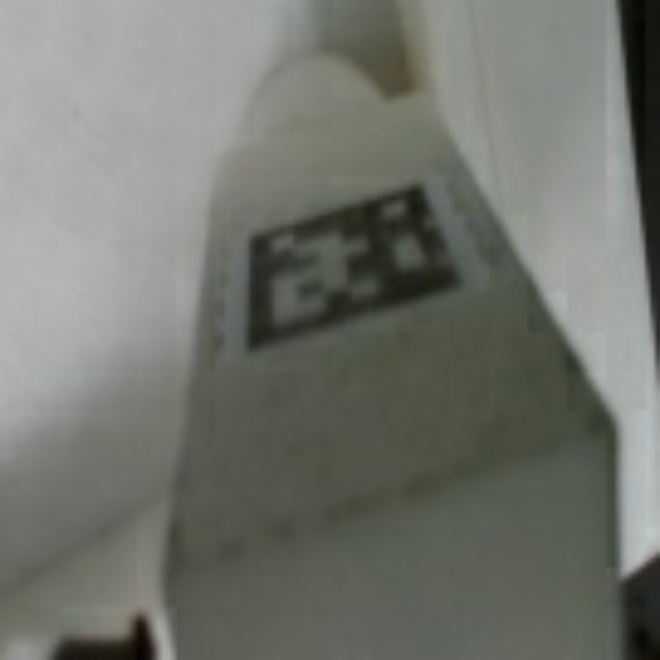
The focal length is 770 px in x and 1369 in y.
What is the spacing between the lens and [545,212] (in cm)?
11.8

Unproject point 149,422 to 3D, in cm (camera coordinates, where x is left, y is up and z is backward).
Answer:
(3.4, -1.0, -14.6)

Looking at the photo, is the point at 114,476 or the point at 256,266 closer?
the point at 256,266

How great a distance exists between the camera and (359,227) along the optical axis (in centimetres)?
8.8

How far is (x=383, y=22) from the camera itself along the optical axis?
13.6 cm

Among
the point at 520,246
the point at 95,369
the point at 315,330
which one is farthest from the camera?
the point at 95,369

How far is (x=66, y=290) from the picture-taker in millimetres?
140

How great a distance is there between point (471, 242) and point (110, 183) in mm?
79

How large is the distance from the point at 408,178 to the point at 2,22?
76mm

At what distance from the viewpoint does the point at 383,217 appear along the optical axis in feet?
0.292

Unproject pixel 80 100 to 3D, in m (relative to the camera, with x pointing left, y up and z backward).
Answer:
(0.043, 0.022, -0.134)

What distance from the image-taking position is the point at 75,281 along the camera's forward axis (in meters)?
0.140

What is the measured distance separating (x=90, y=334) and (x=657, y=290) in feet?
0.357

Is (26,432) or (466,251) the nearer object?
(466,251)

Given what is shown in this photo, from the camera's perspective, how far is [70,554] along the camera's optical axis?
0.488ft

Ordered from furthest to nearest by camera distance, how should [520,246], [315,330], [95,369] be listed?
1. [95,369]
2. [520,246]
3. [315,330]

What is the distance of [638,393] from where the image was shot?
0.410ft

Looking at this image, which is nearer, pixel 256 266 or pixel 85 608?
pixel 256 266

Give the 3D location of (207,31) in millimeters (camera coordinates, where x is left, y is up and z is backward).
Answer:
(21, 29, -133)

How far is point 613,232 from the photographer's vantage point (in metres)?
0.119

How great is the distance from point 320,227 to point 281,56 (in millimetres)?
49
